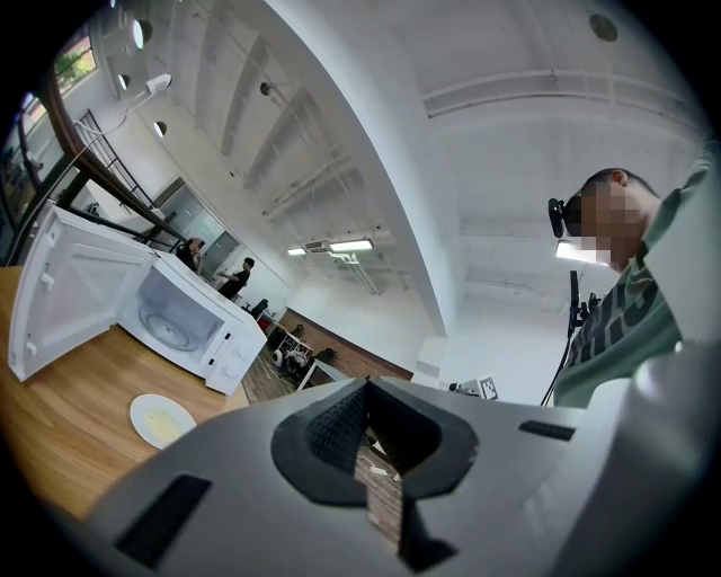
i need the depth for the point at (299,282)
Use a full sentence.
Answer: The point at (299,282) is at a depth of 6.5 m.
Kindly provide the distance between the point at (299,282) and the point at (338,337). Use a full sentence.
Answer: The direct distance between the point at (299,282) and the point at (338,337) works out to 3.5 m.
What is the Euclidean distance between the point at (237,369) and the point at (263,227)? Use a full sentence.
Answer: A string stretched from the point at (237,369) to the point at (263,227) would measure 6.4 m.
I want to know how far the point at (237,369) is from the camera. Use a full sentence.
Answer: Seen from the camera, the point at (237,369) lies at a depth of 0.4 m.
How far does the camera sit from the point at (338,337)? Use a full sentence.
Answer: The depth of the point at (338,337) is 4.0 m.
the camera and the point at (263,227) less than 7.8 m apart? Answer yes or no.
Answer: Yes.
